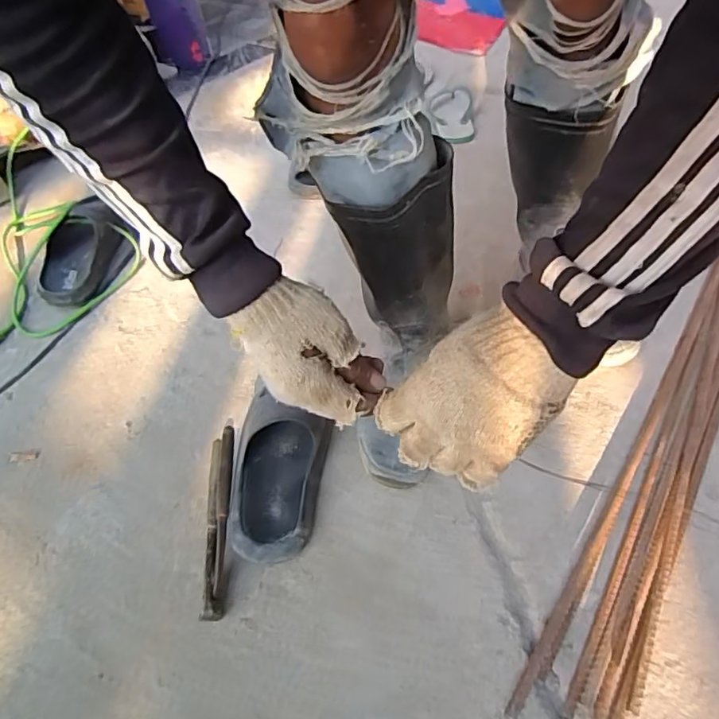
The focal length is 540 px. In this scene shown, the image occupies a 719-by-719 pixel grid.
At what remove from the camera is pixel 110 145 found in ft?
1.073

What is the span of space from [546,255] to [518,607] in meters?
0.438

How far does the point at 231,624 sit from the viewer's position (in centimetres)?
58.3

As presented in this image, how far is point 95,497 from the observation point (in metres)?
0.707

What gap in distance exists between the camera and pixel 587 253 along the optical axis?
26.9 centimetres

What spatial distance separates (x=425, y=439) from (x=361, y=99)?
0.272m

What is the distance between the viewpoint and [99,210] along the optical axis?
1007mm

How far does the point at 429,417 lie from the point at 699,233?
176 millimetres

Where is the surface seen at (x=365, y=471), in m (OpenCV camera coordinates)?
(0.008, 0.145, 0.697)

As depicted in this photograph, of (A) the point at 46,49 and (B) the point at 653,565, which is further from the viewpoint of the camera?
(B) the point at 653,565

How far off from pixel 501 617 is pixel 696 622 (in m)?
0.200

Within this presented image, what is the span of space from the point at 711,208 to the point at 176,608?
2.011 feet

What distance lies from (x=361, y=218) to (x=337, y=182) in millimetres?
38

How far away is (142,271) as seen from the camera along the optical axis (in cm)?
104.3

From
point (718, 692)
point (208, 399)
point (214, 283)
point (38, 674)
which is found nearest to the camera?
point (214, 283)

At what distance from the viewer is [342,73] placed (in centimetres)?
39.9

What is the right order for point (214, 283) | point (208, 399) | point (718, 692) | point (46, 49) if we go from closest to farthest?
1. point (46, 49)
2. point (214, 283)
3. point (718, 692)
4. point (208, 399)

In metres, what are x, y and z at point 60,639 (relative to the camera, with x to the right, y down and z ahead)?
(-0.328, 0.306, 0.589)

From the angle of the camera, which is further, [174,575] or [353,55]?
[174,575]

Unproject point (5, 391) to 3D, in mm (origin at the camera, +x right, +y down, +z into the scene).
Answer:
(-560, 51, 852)

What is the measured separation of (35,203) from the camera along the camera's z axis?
114.3 cm

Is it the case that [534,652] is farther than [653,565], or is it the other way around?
[653,565]

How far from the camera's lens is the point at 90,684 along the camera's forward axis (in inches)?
21.85
